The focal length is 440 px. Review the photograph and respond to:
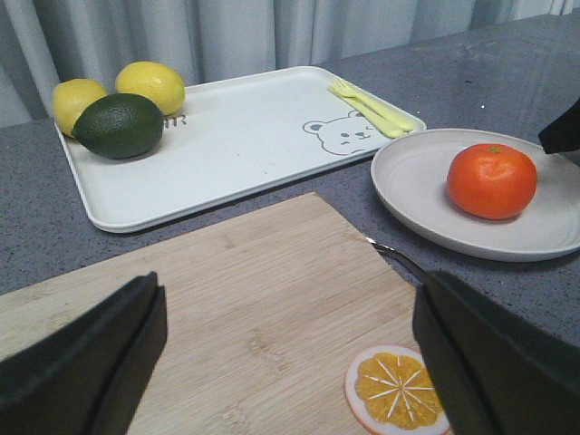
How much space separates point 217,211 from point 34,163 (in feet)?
0.72

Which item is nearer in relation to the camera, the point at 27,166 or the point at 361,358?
the point at 361,358

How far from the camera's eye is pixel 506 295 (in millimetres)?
323

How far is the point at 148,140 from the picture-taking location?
457 millimetres

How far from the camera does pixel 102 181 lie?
0.44m

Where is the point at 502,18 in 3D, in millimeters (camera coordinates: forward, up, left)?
(968, 386, -457)

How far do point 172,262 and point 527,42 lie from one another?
2.672ft

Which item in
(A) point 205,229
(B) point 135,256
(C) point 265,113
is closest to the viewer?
(B) point 135,256

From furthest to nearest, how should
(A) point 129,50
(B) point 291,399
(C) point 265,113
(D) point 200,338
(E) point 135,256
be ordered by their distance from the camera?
1. (A) point 129,50
2. (C) point 265,113
3. (E) point 135,256
4. (D) point 200,338
5. (B) point 291,399

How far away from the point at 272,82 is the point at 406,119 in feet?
0.72

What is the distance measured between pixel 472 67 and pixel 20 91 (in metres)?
0.66

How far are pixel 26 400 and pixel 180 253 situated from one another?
0.28 m

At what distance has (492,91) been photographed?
641 mm

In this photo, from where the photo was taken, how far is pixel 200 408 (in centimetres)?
23.7

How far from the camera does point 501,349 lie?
0.08m

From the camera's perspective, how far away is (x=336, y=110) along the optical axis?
57.9 cm

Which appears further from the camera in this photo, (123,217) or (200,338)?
(123,217)

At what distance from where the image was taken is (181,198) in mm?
413

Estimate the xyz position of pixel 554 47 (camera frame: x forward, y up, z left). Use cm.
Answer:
(81.6, 27.3, -48.0)

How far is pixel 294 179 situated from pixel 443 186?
0.478 ft

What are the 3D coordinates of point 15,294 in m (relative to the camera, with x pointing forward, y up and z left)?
(0.301, -0.065, 0.184)

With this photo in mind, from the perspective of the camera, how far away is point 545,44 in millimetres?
832

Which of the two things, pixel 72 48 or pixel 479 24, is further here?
pixel 479 24
